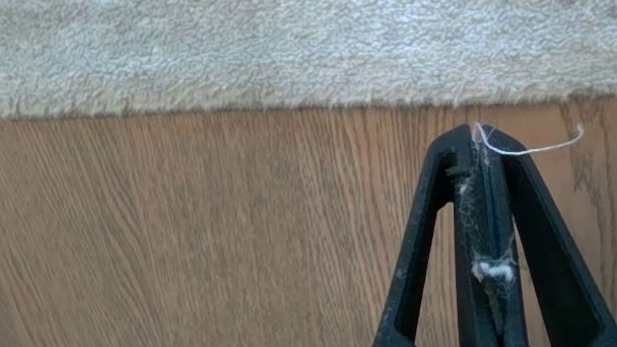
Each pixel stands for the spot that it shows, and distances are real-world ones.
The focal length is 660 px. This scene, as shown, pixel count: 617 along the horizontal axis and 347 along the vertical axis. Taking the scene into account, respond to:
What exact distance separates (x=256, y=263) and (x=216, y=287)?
41 millimetres

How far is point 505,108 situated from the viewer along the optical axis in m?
0.43

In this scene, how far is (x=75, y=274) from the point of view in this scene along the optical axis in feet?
1.83

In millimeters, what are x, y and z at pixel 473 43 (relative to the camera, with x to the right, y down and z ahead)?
(101, -80, 398)

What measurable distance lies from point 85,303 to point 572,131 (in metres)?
0.40

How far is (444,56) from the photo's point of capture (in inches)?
15.94

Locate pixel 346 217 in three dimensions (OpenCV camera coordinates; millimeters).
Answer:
(29, 33, 487)

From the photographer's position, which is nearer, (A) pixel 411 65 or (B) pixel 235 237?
(A) pixel 411 65

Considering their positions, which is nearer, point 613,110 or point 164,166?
point 613,110

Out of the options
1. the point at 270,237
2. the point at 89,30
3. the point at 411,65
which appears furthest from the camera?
the point at 270,237

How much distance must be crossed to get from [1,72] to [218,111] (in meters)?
0.15

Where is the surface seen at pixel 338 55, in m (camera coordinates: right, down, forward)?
(0.020, -0.074, 0.424)

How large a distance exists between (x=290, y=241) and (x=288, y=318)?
0.07m

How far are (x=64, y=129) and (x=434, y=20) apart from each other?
0.901 ft

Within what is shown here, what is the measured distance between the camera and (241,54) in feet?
1.45

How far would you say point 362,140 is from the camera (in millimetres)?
461

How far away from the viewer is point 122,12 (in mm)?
447

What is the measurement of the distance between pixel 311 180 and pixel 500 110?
0.14 metres

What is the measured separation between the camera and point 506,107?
1.417 feet

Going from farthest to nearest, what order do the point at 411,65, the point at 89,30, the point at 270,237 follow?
the point at 270,237, the point at 89,30, the point at 411,65

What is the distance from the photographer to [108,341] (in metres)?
0.58

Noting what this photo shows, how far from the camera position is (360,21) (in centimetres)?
41.3
